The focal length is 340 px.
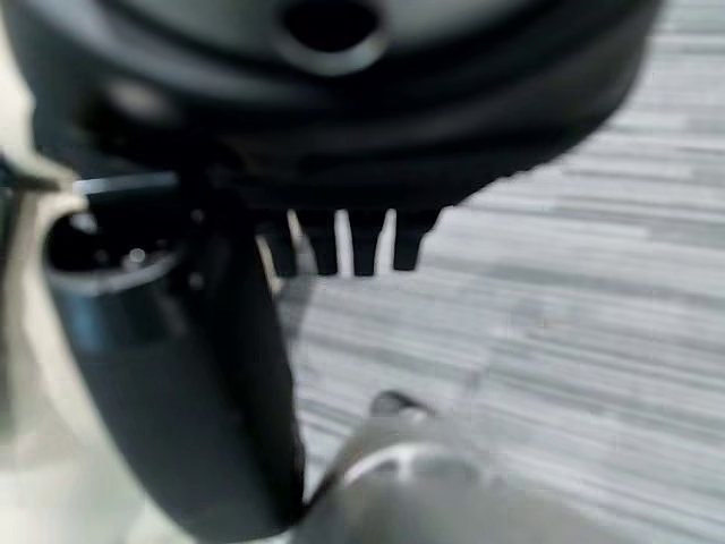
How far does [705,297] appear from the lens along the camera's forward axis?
19.65 inches

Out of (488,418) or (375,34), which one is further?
(488,418)

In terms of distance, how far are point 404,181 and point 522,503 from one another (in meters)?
0.13

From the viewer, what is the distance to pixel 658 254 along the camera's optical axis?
53.5 cm

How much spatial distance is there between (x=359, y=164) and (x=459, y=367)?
562 millimetres

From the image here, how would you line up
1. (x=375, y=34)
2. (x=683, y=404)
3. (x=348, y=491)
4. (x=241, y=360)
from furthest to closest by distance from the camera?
1. (x=683, y=404)
2. (x=348, y=491)
3. (x=241, y=360)
4. (x=375, y=34)

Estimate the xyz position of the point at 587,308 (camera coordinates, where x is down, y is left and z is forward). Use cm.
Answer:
(4.0, -35.8, 54.2)

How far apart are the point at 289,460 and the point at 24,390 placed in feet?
1.34

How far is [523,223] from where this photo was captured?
0.61 metres

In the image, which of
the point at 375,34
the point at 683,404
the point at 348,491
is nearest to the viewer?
the point at 375,34

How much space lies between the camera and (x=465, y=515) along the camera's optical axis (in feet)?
0.30

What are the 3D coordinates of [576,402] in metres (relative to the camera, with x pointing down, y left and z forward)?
(0.177, -0.319, 0.509)

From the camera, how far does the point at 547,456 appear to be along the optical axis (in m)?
0.50

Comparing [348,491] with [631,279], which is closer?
[348,491]

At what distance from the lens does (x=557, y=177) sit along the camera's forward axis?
62.3cm

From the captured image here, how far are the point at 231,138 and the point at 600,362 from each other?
615 mm

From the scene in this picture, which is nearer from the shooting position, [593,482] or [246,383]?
[246,383]

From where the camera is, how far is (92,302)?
0.06 metres

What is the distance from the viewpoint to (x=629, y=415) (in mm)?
485

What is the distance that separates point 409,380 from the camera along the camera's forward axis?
59.3 centimetres

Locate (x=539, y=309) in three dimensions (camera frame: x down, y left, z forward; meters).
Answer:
(0.043, -0.294, 0.563)

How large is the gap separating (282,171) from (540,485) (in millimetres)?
595

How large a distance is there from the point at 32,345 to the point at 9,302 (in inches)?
2.00
